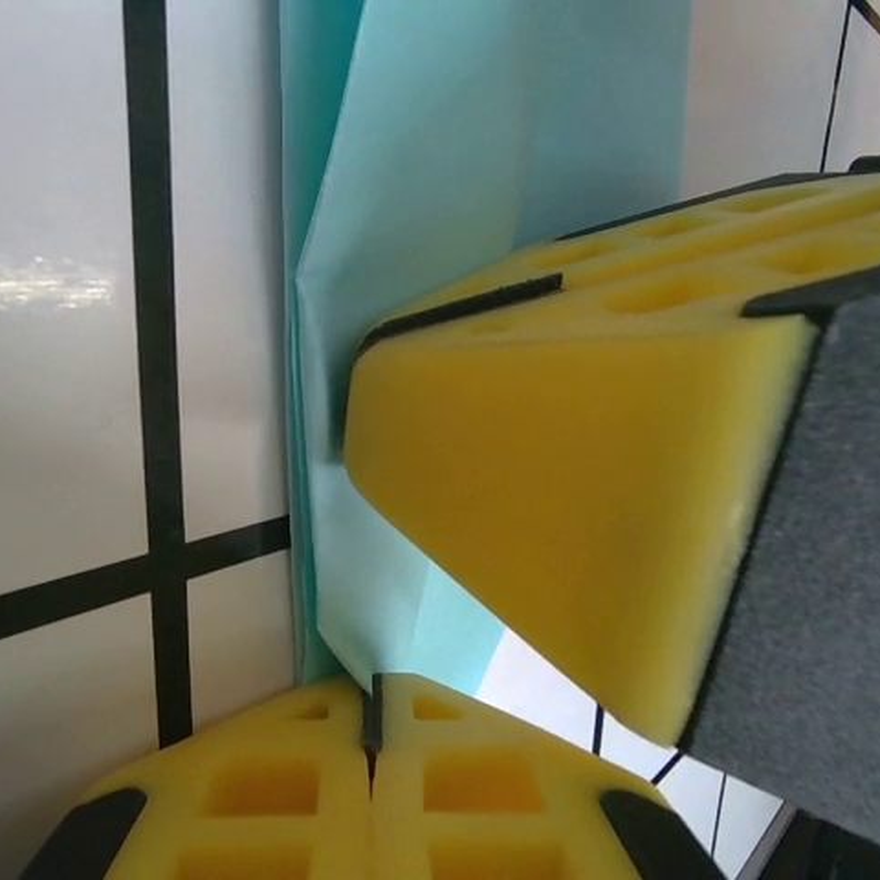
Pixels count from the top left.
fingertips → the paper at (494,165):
7.2 cm.
